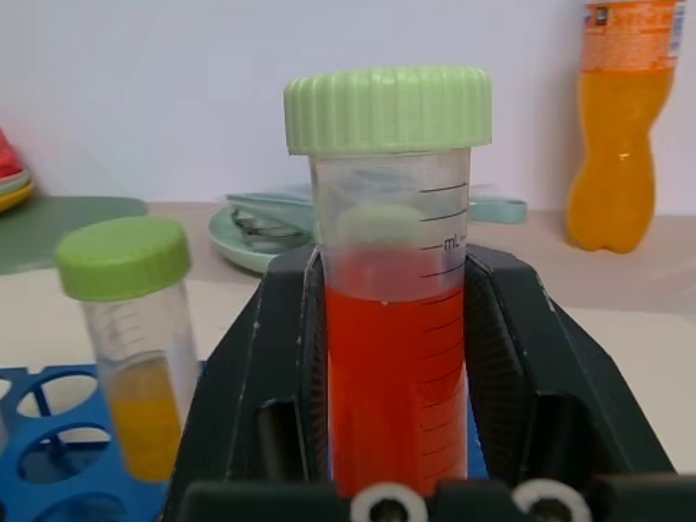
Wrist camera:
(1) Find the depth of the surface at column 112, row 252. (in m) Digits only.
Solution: 0.142
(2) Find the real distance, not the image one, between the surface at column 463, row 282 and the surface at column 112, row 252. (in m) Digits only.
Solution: 0.092
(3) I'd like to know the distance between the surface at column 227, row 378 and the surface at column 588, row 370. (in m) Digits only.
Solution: 0.043
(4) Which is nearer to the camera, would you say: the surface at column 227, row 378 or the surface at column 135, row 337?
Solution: surface at column 227, row 378
